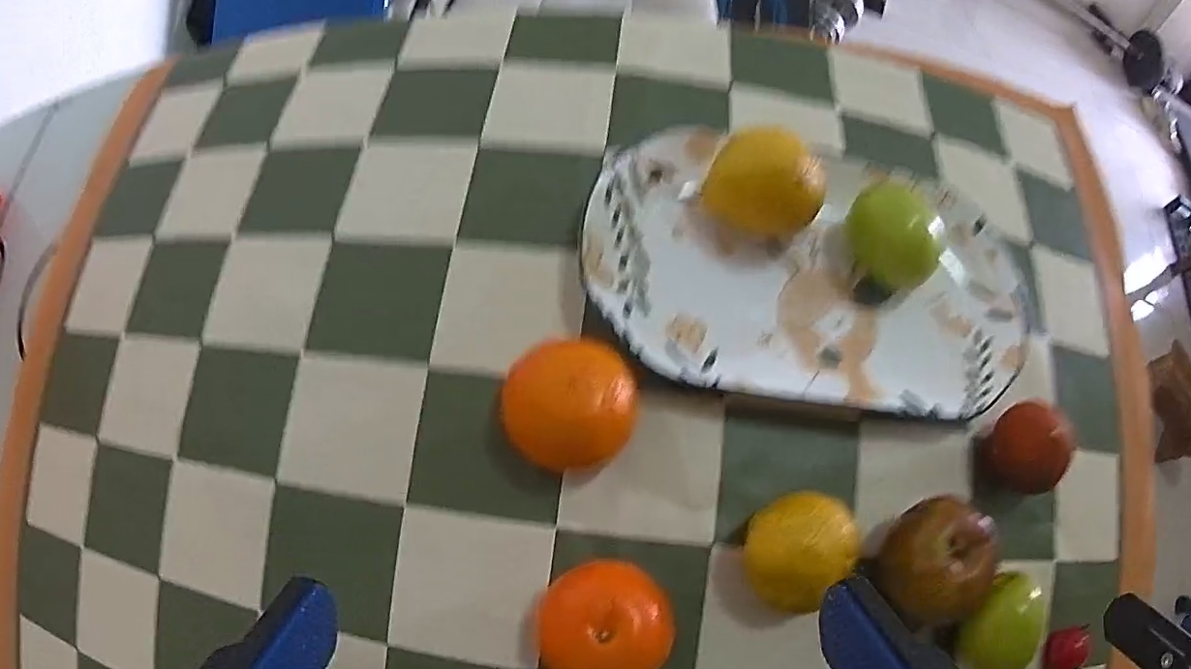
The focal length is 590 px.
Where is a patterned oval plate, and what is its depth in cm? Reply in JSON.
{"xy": [712, 307], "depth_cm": 30.4}
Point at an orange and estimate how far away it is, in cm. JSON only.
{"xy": [604, 622], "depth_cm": 23.5}
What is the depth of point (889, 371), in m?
0.29
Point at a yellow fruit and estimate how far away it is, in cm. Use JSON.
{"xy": [803, 538], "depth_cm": 23.7}
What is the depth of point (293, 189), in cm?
33.7
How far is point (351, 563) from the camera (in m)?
0.28
